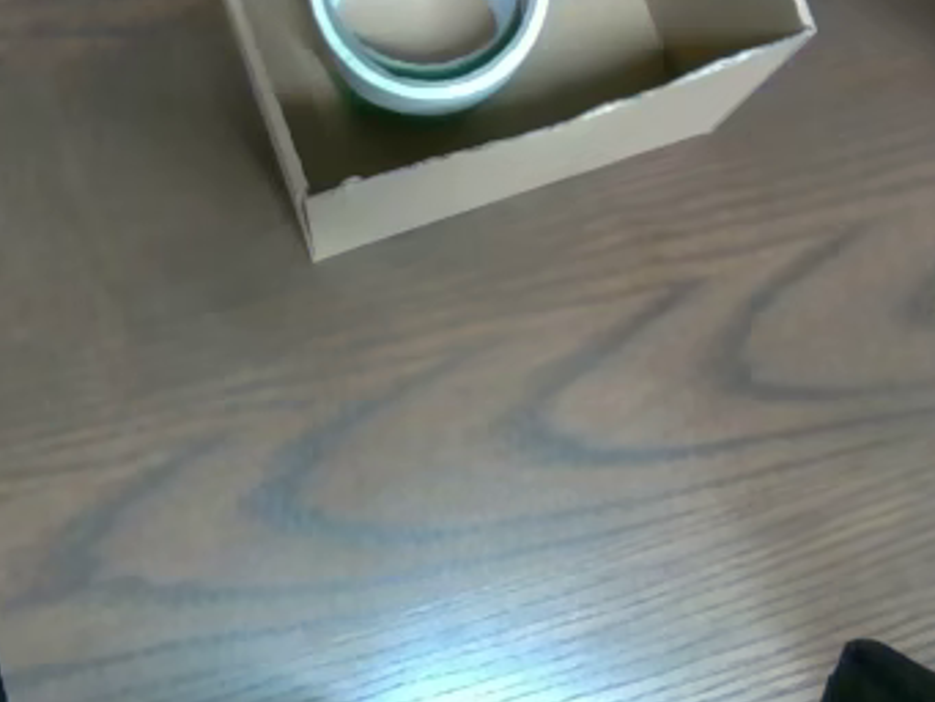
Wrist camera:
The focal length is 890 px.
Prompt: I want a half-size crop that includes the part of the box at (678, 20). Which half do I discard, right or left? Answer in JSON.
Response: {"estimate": "left"}

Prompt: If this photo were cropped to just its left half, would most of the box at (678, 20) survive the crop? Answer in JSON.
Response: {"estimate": "no"}

